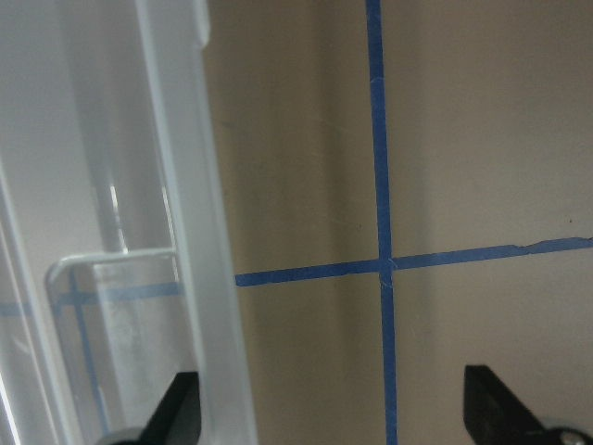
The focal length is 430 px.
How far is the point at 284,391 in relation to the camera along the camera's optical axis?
343 mm

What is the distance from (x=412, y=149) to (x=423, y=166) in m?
0.01

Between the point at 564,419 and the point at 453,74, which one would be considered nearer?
the point at 453,74

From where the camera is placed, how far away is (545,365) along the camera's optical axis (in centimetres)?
36.2

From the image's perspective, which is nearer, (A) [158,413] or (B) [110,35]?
(A) [158,413]

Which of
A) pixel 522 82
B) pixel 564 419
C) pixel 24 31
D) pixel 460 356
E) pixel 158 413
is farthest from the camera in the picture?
pixel 564 419

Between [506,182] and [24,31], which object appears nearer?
[24,31]

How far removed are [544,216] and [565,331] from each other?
0.10 meters

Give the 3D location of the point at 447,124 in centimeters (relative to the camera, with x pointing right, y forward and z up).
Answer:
(10.8, 31.0, 7.0)

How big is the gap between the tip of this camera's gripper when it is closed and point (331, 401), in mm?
209

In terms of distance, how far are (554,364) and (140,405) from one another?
1.117 feet

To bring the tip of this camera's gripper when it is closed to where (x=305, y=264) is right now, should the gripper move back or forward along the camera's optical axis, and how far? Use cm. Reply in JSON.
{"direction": "forward", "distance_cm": 16.2}

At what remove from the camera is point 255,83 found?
292 millimetres

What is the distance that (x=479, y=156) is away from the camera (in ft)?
1.04

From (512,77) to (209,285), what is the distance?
10.44 inches

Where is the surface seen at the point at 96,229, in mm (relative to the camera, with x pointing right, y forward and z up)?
(-141, 302, -5)

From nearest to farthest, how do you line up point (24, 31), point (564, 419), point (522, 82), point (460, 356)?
1. point (24, 31)
2. point (522, 82)
3. point (460, 356)
4. point (564, 419)

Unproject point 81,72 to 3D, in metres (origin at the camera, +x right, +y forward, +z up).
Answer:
(-0.141, 0.280, 0.097)

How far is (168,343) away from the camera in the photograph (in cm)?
32.5

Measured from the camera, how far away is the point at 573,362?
1.193 feet

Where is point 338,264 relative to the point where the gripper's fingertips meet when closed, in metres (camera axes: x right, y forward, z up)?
(0.019, 0.165, 0.026)

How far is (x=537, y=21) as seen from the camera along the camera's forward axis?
301mm

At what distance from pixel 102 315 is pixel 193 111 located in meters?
0.16

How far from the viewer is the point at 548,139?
32.0 centimetres

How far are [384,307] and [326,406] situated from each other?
95mm

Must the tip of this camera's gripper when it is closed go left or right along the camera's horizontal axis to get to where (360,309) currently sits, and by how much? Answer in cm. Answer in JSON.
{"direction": "right", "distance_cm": 3.7}

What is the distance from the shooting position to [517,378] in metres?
0.36
